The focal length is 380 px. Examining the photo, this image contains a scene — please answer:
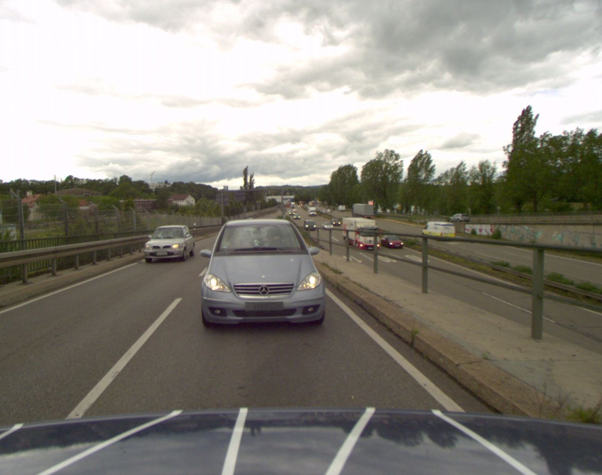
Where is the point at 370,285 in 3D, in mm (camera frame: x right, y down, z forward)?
(1374, 1017, 8494)

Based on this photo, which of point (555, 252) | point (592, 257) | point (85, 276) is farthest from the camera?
point (555, 252)

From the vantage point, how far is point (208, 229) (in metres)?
39.8

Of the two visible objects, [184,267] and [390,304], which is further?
[184,267]

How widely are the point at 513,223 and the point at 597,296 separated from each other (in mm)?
33011

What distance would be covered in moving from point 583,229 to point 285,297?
160 feet

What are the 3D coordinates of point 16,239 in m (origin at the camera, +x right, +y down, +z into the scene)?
(-7.67, 0.08, 8.94)

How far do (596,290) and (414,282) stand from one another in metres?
9.94

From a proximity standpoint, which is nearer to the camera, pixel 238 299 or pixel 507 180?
pixel 238 299

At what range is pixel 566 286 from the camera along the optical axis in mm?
26515

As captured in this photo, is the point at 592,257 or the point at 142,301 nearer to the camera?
the point at 142,301

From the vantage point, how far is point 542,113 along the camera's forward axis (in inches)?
2849

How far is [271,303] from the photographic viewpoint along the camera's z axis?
16.1 feet

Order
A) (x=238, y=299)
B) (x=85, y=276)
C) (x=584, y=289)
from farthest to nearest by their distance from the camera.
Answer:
1. (x=584, y=289)
2. (x=85, y=276)
3. (x=238, y=299)

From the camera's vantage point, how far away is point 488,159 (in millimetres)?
85282

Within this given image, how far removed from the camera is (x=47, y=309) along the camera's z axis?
22.4 feet

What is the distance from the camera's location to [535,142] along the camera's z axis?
62576 mm

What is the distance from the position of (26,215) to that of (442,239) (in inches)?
2175

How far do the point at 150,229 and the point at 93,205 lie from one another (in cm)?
761

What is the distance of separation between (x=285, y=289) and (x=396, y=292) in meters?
3.40

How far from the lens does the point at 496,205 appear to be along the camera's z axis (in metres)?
86.2

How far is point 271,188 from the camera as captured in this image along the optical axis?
6880 cm

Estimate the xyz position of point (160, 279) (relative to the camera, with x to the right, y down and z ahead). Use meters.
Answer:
(-4.20, 1.23, 10.47)
